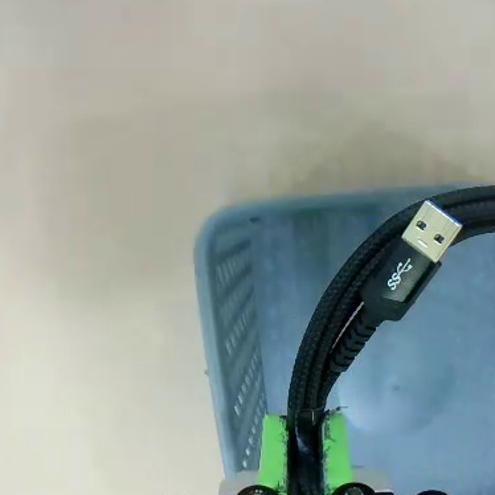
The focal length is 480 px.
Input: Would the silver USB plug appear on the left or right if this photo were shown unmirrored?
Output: right
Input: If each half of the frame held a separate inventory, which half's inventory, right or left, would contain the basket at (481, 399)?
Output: right
